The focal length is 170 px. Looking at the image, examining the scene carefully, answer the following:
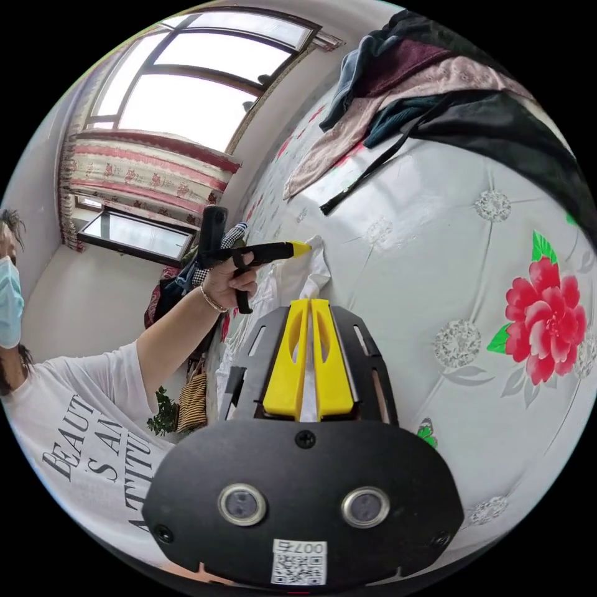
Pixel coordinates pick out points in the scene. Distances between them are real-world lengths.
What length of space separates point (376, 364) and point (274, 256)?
20.5 cm

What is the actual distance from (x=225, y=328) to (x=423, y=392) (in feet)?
2.346

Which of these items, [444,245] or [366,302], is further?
[366,302]

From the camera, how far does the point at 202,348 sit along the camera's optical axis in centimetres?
98.3

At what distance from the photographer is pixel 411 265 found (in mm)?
131

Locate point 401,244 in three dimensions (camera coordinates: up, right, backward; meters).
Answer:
(0.056, 0.096, -0.143)

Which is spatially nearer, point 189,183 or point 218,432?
point 218,432

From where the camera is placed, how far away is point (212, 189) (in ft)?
4.113

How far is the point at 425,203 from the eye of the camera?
4.95 inches

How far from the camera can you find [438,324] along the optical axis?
10.2cm

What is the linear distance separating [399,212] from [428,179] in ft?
0.172

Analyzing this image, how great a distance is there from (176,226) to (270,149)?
4.160 ft

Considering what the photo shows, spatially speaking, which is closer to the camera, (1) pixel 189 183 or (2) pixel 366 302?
(2) pixel 366 302

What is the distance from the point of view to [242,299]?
0.269 m

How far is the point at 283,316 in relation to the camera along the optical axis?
0.337 feet

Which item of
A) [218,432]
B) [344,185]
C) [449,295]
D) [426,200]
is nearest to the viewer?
[218,432]

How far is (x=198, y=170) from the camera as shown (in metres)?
1.074

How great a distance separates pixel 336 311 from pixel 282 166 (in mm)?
919

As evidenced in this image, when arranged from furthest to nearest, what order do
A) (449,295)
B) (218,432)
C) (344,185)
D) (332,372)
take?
1. (344,185)
2. (449,295)
3. (332,372)
4. (218,432)

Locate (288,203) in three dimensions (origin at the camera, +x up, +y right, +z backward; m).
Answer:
(0.278, -0.029, -0.437)

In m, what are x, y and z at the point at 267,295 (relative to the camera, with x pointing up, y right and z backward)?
(0.018, -0.068, -0.362)

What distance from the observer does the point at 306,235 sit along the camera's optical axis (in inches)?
11.85

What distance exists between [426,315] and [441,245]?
2.35 inches
